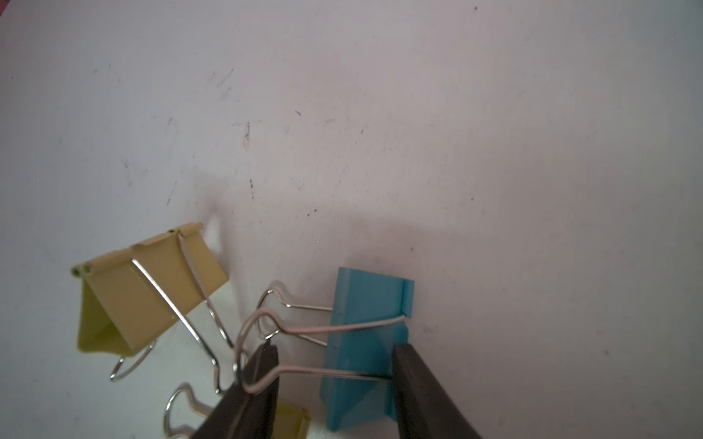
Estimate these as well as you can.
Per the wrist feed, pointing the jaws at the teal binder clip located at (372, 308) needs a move up.
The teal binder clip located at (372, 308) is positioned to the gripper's right.
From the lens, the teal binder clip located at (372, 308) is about 10 centimeters away.
